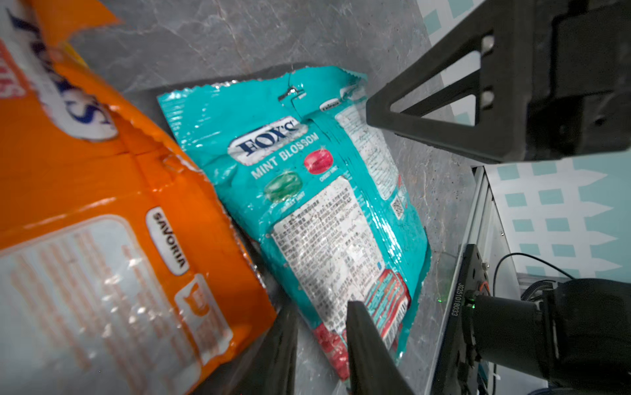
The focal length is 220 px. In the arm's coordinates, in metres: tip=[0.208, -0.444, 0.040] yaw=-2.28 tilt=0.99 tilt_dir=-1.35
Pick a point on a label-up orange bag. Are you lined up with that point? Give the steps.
Label-up orange bag: at (134, 301)
Going straight down, the gripper lands at: (308, 313)
Gap right in the image: about -0.064 m
Gap up in the image: about 0.012 m
Image right, in the arm's axes = (cos(yaw), sin(yaw)) = (cos(-2.28), sin(-2.28)) = (-0.651, -0.759)
Image up, in the arm's axes = (-sin(yaw), cos(yaw)) = (0.759, -0.651)
Move = gap right * image right + gap up * image up = -0.064 * (-0.651, -0.759) + 0.012 * (0.759, -0.651) = (0.051, 0.041) m
Goal = tip + move = (0.208, -0.444) + (0.051, 0.041) = (0.259, -0.403) m
Length of the move = sqrt(0.051^2 + 0.041^2) = 0.065 m
Lined up (within 0.02 m)? 0.065 >= 0.02, so no
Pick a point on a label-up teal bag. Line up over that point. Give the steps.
Label-up teal bag: at (288, 151)
Going straight down, the gripper lands at: (308, 313)
Gap right in the image: about -0.015 m
Gap up in the image: about 0.070 m
Image right, in the arm's axes = (cos(yaw), sin(yaw)) = (cos(-2.28), sin(-2.28)) = (-0.651, -0.759)
Image up, in the arm's axes = (-sin(yaw), cos(yaw)) = (0.759, -0.651)
Move = gap right * image right + gap up * image up = -0.015 * (-0.651, -0.759) + 0.070 * (0.759, -0.651) = (0.063, -0.034) m
Goal = tip + move = (0.208, -0.444) + (0.063, -0.034) = (0.271, -0.478) m
Length of the move = sqrt(0.063^2 + (-0.034)^2) = 0.072 m
Lined up to begin with (within 0.02 m)? 0.072 >= 0.02, so no
